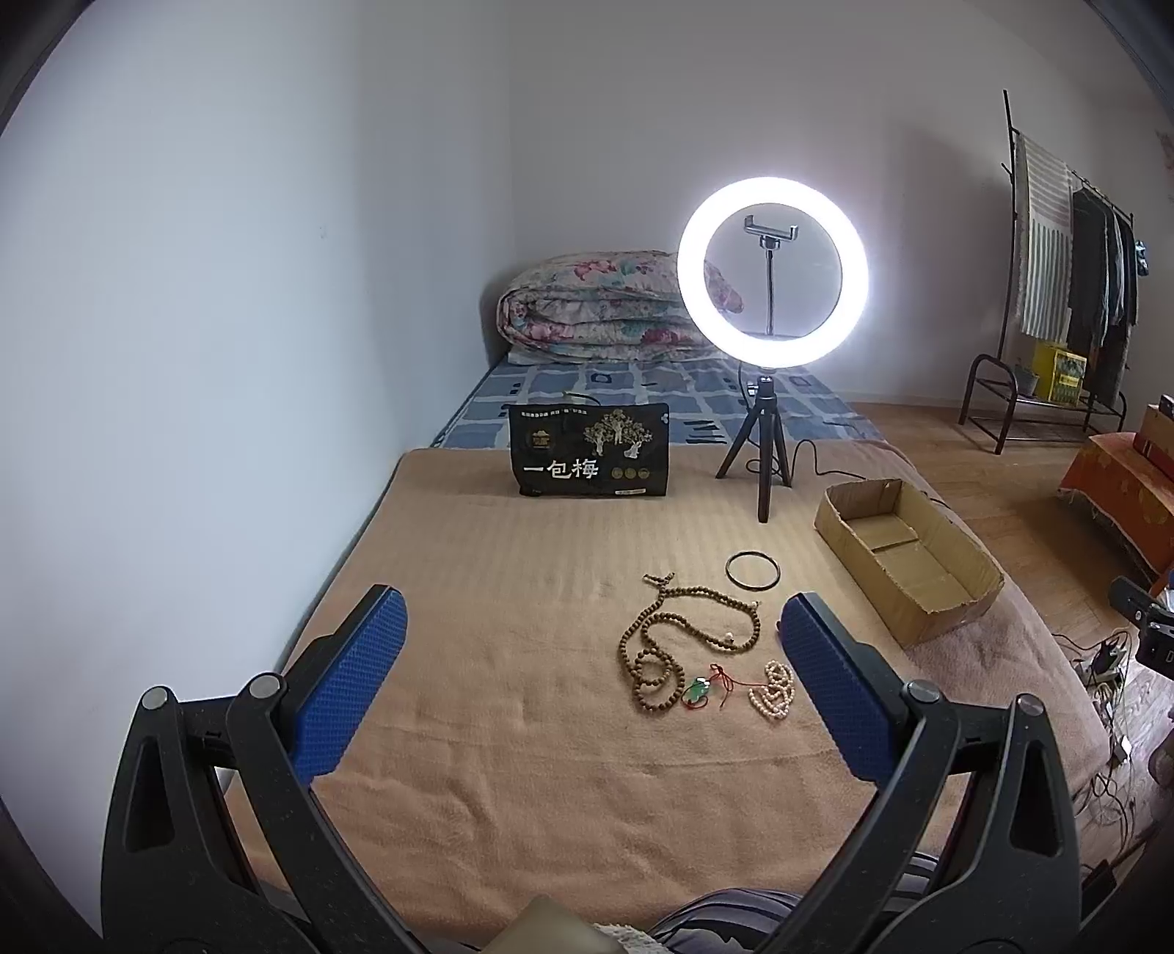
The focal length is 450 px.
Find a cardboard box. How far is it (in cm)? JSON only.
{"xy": [919, 568], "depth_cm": 48.4}
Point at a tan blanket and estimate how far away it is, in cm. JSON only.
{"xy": [503, 770], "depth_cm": 32.0}
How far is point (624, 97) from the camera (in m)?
1.300
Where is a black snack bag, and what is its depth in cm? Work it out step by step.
Position in the image: (564, 448)
Opposite edges: (511, 449), (668, 449)
Apparent span = 668 - 511 = 157 px
Actual span ~ 23.4 cm
Distance from the camera = focal length * actual span / apparent span = 450 * 23.4 / 157 = 67.1 cm
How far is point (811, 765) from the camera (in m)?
0.295
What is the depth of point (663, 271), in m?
1.236
